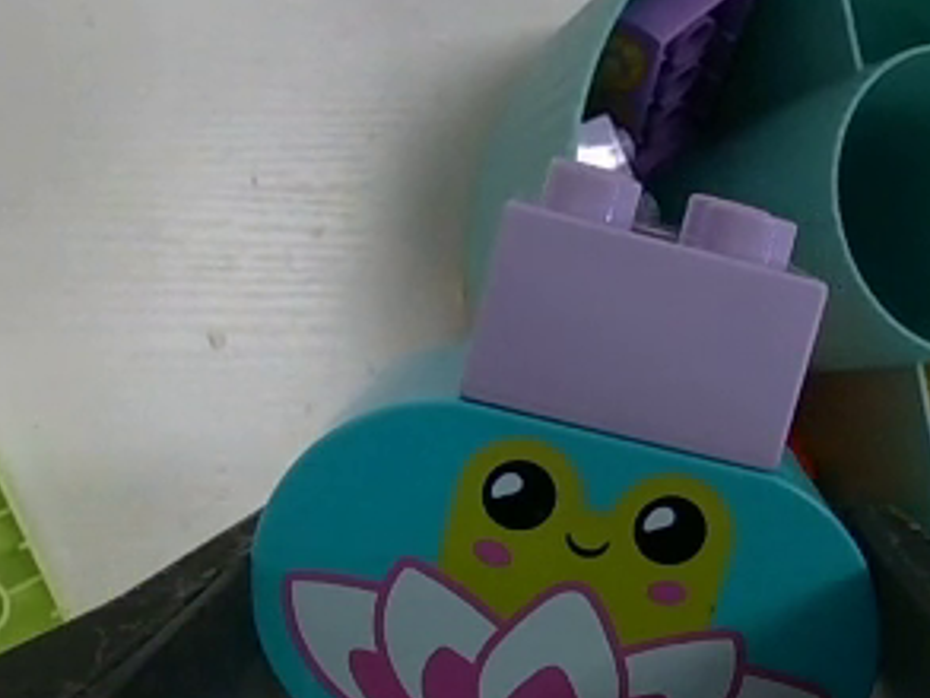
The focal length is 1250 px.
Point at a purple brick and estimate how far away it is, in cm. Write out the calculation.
Pixel: (633, 331)
Opposite edges: (490, 272), (811, 352)
Apparent size = √((811 − 490)² + (352 − 272)²) = 331 px
Actual size ≈ 3.1 cm
Depth = focal length × actual size / apparent size = 1250 × 3.1 / 331 = 11.7 cm
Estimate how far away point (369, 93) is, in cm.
31.5
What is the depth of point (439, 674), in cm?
12.2
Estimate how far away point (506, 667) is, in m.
0.122
